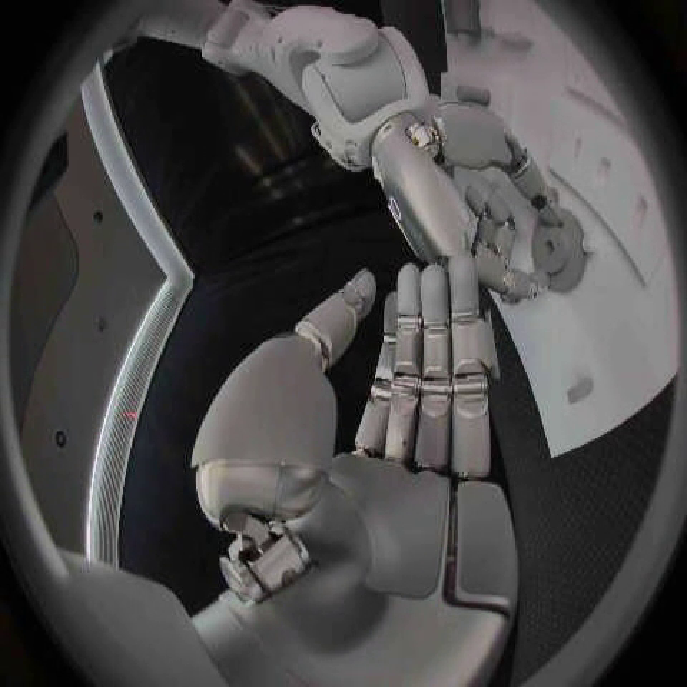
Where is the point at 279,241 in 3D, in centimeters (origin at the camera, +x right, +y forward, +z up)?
(-51.6, 137.8, 63.4)

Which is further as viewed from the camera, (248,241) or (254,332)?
(248,241)

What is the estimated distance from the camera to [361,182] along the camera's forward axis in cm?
114.8

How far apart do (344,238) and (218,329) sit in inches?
36.52

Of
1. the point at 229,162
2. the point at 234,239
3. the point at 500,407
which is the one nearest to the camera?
the point at 500,407

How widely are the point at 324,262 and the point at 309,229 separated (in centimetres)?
38.2

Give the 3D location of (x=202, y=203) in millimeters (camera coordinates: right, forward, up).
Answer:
(-1013, 1018, 789)

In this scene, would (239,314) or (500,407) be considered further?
(239,314)

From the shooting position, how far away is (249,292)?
1146mm

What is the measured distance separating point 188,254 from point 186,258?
30 millimetres

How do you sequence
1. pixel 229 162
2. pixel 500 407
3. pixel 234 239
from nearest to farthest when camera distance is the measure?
pixel 500 407, pixel 229 162, pixel 234 239

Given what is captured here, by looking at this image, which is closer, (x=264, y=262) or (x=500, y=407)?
(x=500, y=407)

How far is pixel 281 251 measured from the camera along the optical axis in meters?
1.316

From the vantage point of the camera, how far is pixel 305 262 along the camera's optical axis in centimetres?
118.3

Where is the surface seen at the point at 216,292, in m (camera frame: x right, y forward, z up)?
(-0.952, 1.233, 0.304)

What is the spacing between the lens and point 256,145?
0.875m

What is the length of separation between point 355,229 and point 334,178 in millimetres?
320

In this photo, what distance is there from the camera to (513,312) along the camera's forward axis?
19.1 centimetres

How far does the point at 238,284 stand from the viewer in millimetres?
1222

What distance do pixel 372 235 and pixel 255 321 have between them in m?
0.841

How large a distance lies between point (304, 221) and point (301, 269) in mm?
380

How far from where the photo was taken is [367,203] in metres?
1.264

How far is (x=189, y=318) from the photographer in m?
1.159
